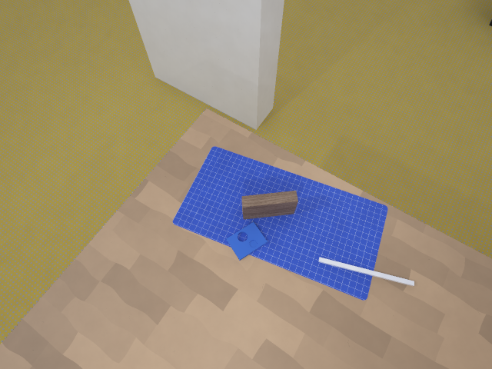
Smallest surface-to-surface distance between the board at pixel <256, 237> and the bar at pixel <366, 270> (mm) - 141 millimetres
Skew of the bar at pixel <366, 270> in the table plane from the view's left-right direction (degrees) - 15 deg
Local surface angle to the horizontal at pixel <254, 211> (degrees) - 90 deg
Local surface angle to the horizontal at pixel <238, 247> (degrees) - 1 deg
